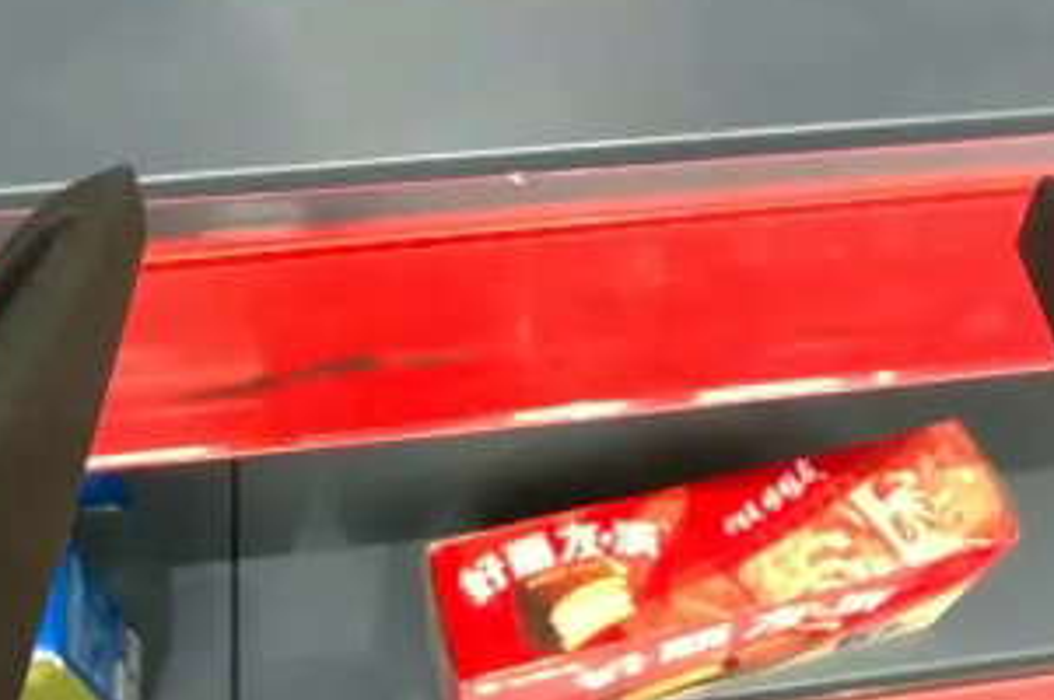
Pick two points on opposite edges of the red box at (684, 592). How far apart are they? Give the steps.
True size: about 24.3 cm
Endpoints: (445, 649), (1014, 515)
Apparent size = sqrt((1014 - 445)^2 + (649 - 515)^2) = 585 px
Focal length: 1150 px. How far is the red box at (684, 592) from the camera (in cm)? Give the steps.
Distance from the camera = focal length * true size / apparent size = 1150 * 24.3 / 585 = 47.8 cm
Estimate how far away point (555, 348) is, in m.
0.198
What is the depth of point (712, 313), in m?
0.199
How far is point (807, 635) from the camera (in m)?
0.508
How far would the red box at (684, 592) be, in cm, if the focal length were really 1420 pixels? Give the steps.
Distance from the camera = focal length * true size / apparent size = 1420 * 24.3 / 585 = 59.0 cm
